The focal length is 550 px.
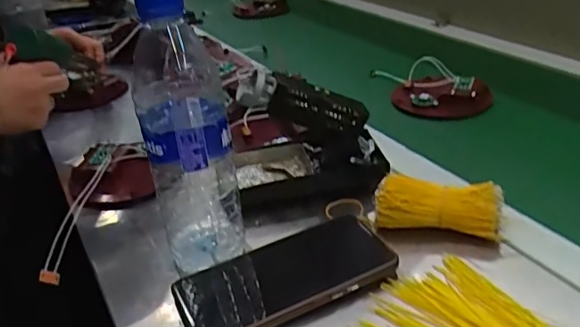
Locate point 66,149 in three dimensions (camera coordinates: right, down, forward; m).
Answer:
(-0.342, -0.021, 0.839)

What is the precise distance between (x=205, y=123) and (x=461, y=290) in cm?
21.9

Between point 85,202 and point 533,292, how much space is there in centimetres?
43.3

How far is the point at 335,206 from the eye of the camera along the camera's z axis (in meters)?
0.506

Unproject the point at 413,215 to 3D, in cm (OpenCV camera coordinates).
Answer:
(10.2, 4.3, 45.4)

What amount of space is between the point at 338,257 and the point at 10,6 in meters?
2.351

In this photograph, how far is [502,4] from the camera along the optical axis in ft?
3.667

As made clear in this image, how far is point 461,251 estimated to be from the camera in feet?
1.519

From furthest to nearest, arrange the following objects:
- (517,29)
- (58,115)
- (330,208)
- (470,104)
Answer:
(517,29)
(58,115)
(470,104)
(330,208)

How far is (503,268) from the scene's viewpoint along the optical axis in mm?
441

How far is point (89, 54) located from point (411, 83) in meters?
0.505

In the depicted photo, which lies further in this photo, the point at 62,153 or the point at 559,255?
the point at 62,153

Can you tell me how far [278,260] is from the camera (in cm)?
47.9

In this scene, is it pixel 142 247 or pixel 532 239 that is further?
pixel 142 247

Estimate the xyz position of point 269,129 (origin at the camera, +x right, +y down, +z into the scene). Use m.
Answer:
(-0.023, -0.038, 0.599)

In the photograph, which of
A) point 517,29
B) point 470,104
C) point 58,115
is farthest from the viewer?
point 517,29

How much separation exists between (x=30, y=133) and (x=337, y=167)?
0.414 metres

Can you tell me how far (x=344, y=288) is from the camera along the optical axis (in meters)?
0.401

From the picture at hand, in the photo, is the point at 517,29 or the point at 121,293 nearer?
the point at 121,293

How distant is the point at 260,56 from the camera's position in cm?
85.8

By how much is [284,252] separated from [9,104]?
1.324ft

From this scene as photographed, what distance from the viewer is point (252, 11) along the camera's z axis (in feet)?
3.581

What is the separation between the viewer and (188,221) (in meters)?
0.460
